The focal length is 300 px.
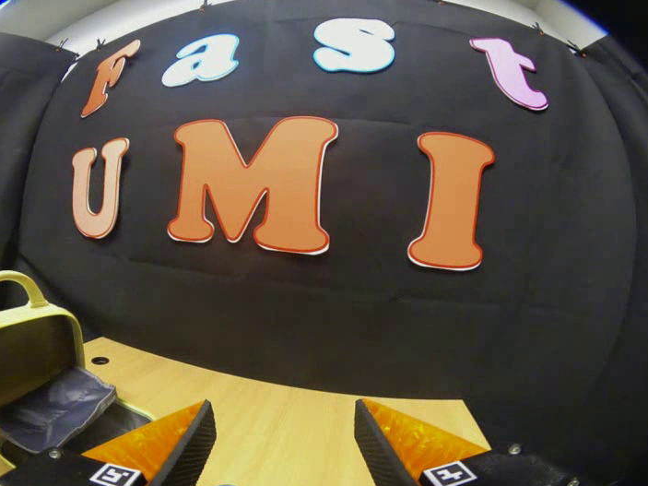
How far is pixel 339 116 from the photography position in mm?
523

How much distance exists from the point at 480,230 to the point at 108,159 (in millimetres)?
862

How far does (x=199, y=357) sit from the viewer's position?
24.44 inches

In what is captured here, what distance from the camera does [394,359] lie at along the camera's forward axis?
0.56 meters

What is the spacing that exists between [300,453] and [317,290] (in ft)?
1.14

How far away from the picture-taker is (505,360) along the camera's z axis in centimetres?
52.4

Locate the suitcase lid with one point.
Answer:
(12, 357)

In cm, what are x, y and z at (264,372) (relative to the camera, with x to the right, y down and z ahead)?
(-13.1, 33.3, 60.6)

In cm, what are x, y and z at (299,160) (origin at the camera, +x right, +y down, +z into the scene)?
(-4.2, -17.4, 53.3)

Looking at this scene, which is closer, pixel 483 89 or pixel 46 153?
pixel 483 89

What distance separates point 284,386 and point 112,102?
99.3cm

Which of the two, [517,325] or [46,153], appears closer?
[517,325]

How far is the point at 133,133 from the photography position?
22.87 inches

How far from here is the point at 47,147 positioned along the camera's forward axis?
2.110ft

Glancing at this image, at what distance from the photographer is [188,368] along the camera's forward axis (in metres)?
0.61

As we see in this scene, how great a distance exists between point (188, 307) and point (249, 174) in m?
0.36

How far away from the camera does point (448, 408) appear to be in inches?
21.29
